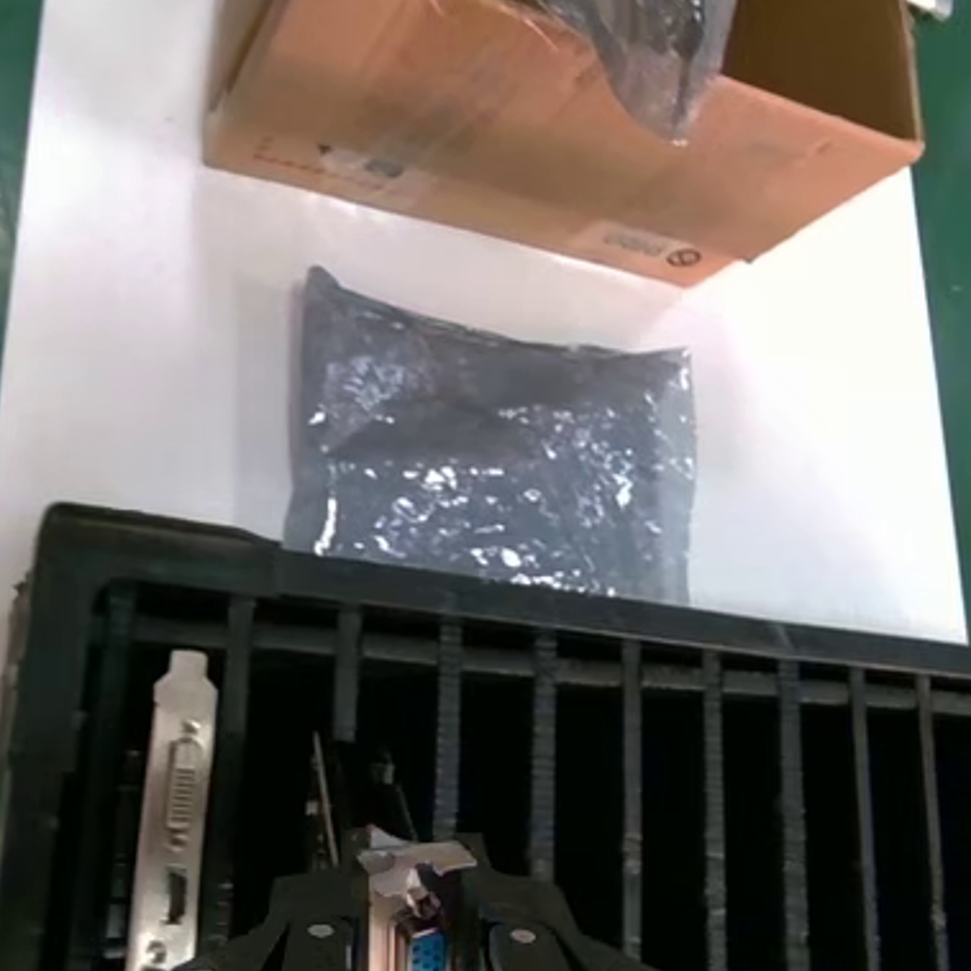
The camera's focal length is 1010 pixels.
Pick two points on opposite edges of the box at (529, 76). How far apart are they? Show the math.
Physical span ~ 33.2 cm
Edge pixels: (213, 76), (913, 76)
Span in the image = 913 - 213 = 700 px
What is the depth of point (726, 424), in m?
0.60
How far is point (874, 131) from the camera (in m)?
0.45
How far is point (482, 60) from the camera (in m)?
0.41
